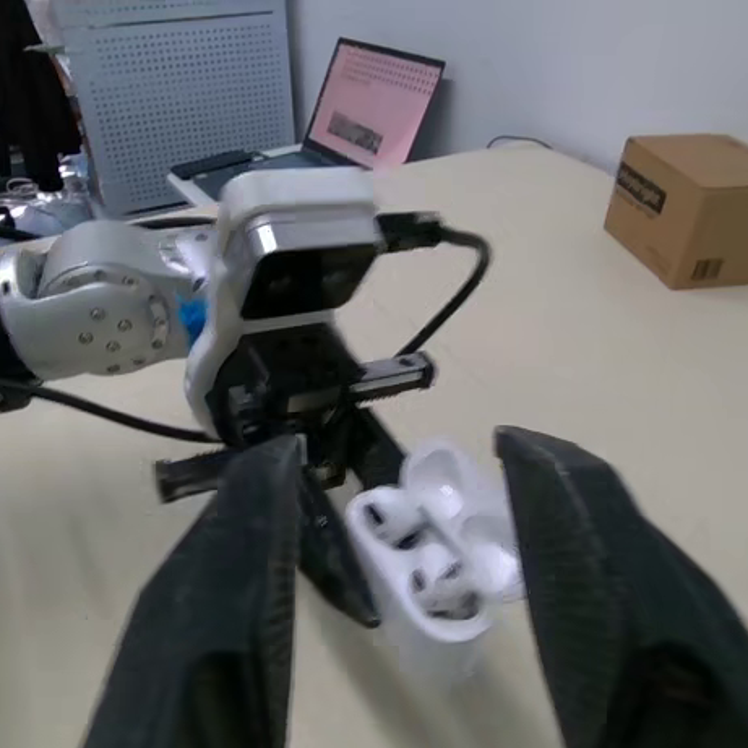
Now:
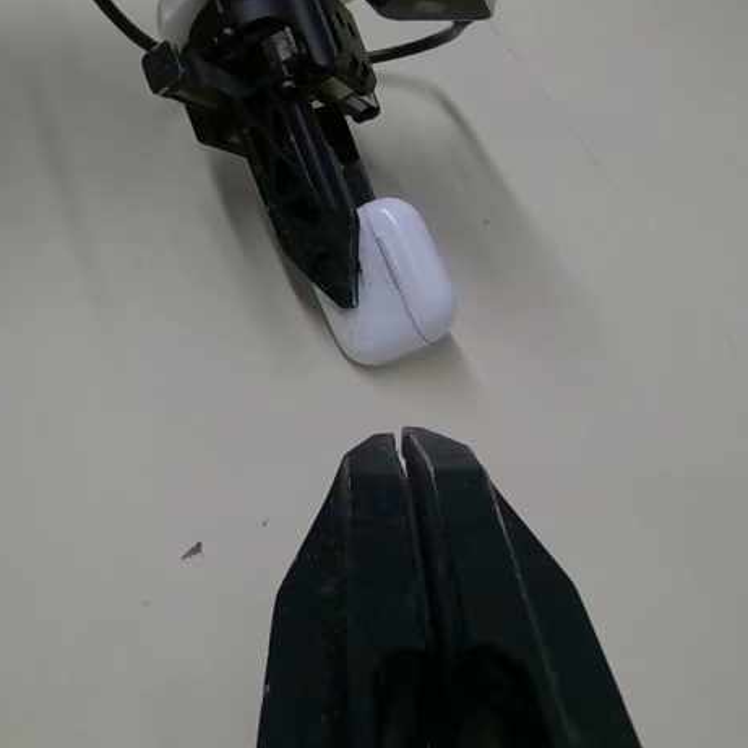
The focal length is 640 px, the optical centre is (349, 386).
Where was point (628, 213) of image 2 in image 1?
hidden
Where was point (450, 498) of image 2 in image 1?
on the gripper
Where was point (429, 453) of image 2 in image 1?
on the gripper
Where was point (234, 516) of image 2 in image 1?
out of view
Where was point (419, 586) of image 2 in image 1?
on the gripper
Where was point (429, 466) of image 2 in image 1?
on the gripper
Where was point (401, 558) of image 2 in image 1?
on the gripper
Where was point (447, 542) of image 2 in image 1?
on the gripper
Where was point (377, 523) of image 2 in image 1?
on the gripper
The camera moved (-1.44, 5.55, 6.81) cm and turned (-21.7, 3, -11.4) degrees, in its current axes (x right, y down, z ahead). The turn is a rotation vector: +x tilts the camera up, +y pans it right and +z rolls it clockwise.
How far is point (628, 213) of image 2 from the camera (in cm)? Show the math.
Match in image 1: hidden, so can't triangulate
Depth ≈ 30.1 cm
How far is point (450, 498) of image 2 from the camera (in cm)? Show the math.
Match in image 1: it moves with the camera, so can't triangulate
Depth ≈ 7.2 cm
